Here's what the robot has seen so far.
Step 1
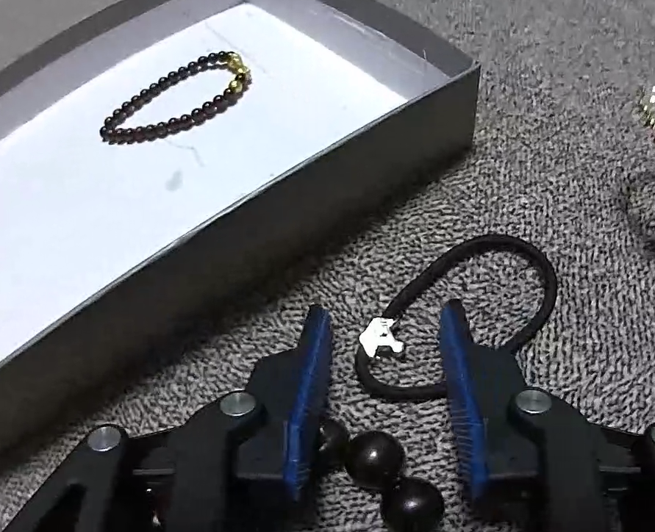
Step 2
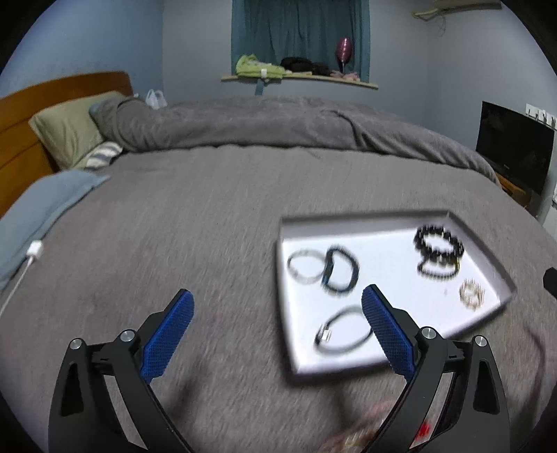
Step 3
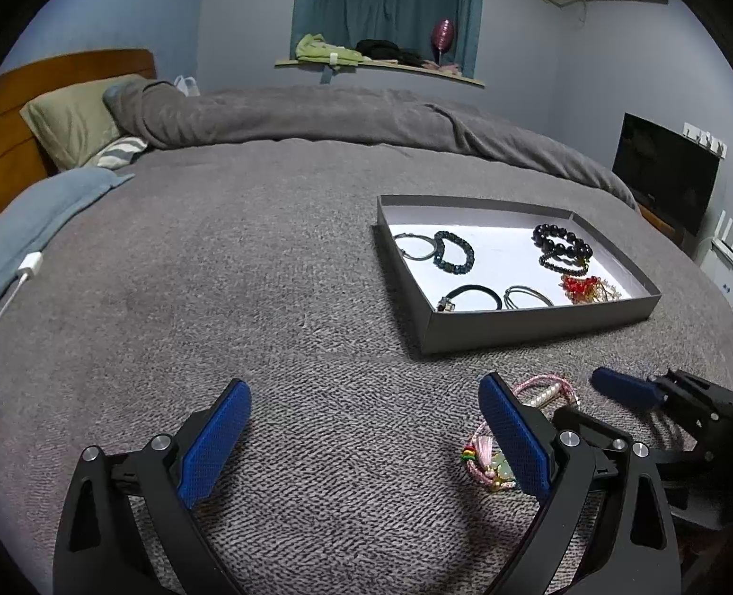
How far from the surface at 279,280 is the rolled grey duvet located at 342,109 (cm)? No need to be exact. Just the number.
65
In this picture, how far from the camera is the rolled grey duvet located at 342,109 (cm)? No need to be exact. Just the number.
66
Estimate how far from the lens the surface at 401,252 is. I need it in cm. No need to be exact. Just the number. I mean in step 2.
25
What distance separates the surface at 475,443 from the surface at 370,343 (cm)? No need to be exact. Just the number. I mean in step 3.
9
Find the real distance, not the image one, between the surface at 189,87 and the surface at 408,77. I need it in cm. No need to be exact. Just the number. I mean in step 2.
239
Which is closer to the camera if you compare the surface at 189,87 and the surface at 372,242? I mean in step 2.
surface at 372,242
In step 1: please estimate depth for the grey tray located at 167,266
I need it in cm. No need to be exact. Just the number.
10
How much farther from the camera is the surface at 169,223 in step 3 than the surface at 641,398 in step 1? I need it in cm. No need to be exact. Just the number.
21
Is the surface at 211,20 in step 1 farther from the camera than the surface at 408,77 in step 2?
No.
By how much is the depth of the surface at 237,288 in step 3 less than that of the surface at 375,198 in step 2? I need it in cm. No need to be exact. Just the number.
16
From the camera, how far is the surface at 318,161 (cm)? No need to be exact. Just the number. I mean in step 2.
55
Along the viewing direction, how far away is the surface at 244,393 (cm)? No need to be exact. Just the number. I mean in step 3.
11
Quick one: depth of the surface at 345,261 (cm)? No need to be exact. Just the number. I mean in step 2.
25
